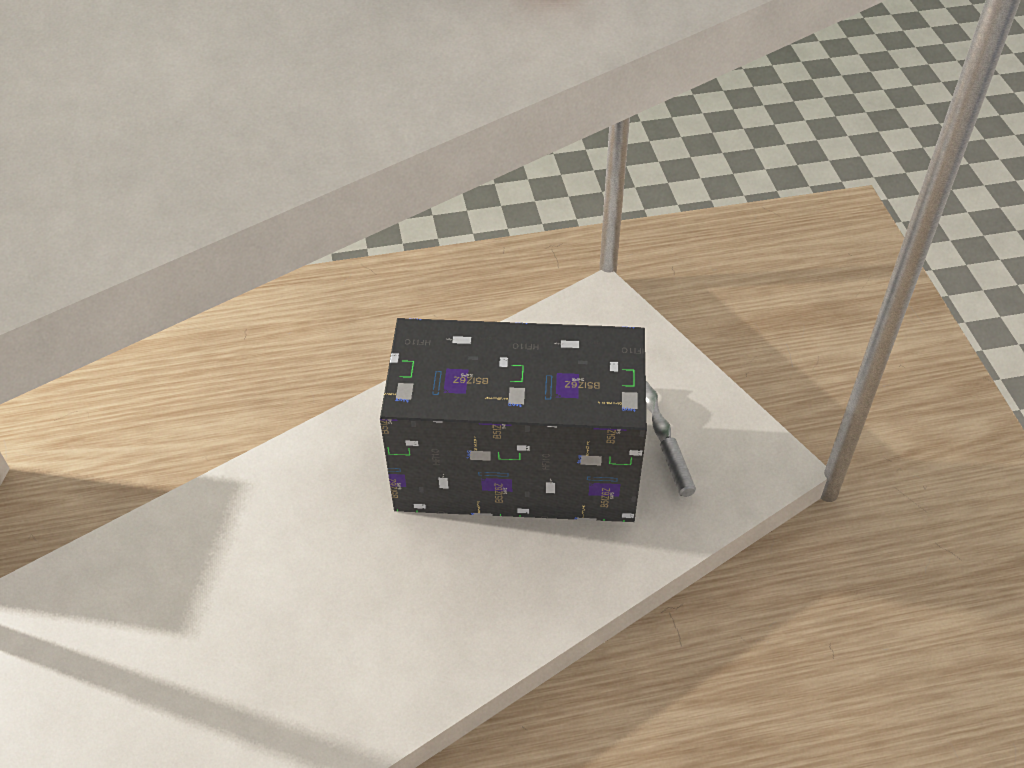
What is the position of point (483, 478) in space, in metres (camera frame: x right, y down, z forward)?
(-0.014, 0.045, 0.547)

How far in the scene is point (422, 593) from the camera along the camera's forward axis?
544mm

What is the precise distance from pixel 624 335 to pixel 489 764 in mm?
207

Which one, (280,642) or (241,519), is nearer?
(280,642)

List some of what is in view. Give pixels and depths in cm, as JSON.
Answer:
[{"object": "box", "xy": [515, 419], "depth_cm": 51.5}]

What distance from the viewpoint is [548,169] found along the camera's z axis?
203.6 cm

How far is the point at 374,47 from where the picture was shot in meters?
0.30

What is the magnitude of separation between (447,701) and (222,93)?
1.028ft

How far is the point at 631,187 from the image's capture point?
6.570ft

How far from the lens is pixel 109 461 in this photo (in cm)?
61.8

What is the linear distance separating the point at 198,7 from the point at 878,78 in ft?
6.93

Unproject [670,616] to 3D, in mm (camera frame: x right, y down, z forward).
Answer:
(77, 113, 555)

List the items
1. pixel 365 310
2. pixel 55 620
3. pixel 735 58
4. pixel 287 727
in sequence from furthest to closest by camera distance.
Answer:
1. pixel 365 310
2. pixel 55 620
3. pixel 287 727
4. pixel 735 58

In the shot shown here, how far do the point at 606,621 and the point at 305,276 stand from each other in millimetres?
303

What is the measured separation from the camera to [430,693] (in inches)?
20.12

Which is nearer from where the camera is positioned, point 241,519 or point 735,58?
point 735,58

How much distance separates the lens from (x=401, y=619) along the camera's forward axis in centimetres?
53.5

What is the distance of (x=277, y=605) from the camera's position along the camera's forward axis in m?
0.54
